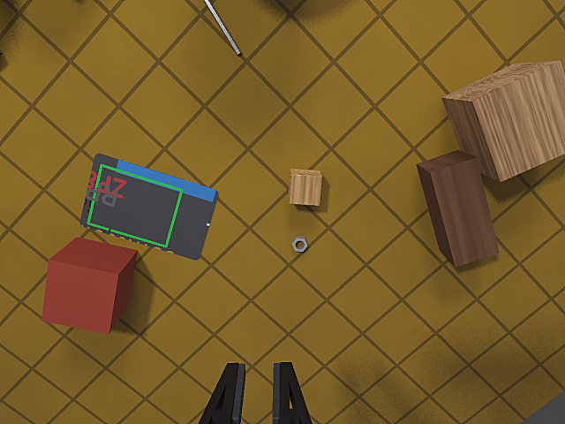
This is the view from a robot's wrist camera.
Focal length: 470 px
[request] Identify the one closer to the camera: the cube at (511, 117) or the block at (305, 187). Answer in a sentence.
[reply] Measured from the camera, the closer of the cube at (511, 117) and the block at (305, 187) is the cube.
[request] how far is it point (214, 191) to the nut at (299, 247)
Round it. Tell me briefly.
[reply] Straight-line distance, point (214, 191) to the nut at (299, 247): 3 inches.
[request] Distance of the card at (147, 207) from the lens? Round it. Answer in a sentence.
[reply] The range from the camera to the card at (147, 207) is 13 inches.
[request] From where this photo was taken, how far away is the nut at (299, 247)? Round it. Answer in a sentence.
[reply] The range from the camera to the nut at (299, 247) is 13 inches.
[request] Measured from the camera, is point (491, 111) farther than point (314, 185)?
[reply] No.
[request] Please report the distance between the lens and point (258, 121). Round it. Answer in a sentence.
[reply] Point (258, 121) sits 12 inches from the camera.
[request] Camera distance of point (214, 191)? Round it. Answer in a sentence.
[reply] The camera is separated from point (214, 191) by 13 inches.
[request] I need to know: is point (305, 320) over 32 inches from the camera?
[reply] No.
